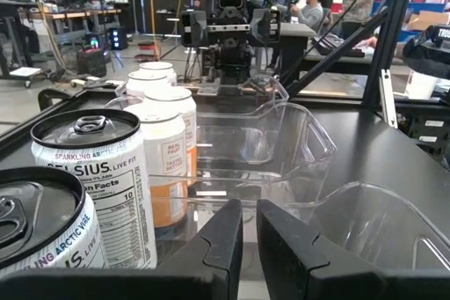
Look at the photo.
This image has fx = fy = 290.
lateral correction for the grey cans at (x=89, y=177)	0.08 m left.
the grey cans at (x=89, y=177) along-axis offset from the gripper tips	0.03 m.
